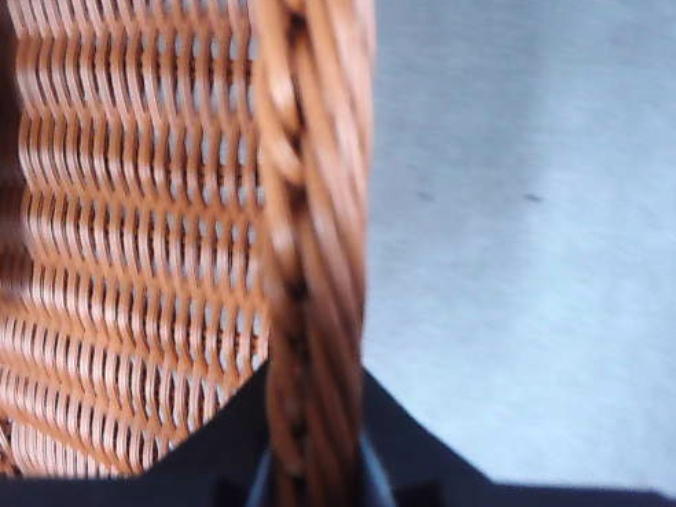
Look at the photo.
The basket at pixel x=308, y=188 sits 85 millimeters from the camera.
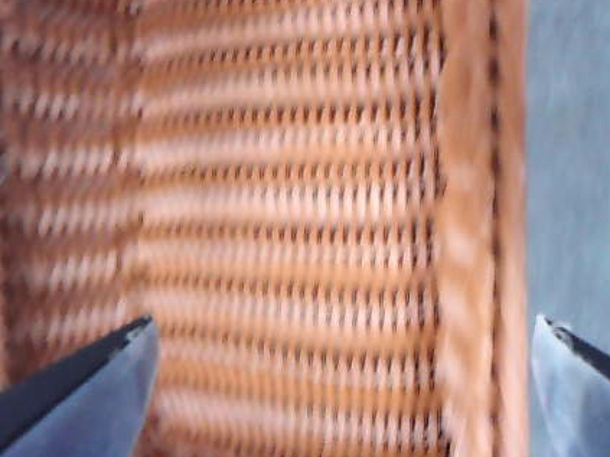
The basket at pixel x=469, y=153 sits 169 millimeters from the camera.
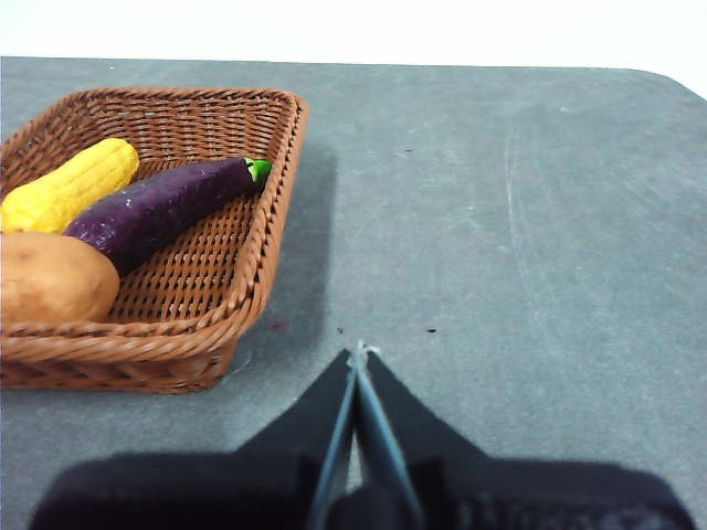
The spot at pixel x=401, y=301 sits 302 millimeters from the camera.
